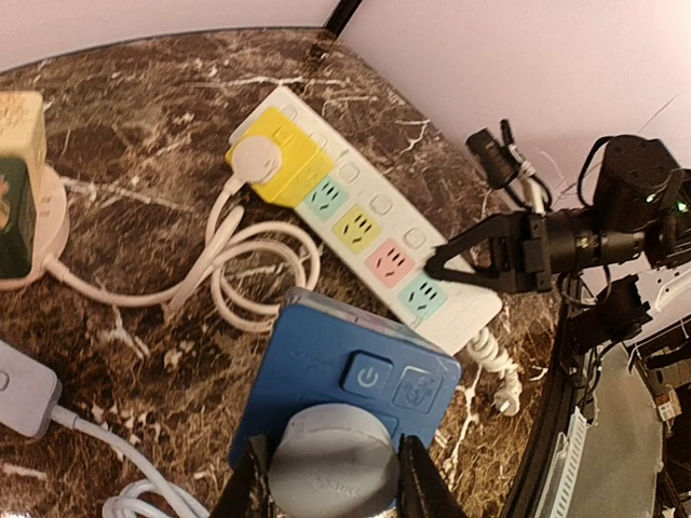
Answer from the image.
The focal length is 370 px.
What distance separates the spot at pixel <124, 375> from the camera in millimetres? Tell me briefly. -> 212 mm.
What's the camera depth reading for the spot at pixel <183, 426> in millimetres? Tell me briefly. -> I'd say 216 mm.
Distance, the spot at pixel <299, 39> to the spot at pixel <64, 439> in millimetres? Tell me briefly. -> It comes to 668 mm.
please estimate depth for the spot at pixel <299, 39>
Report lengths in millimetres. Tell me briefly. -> Close to 586 mm.
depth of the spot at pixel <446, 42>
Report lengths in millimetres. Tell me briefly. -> It's about 630 mm away.
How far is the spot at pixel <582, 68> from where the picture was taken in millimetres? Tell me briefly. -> Approximately 505 mm.
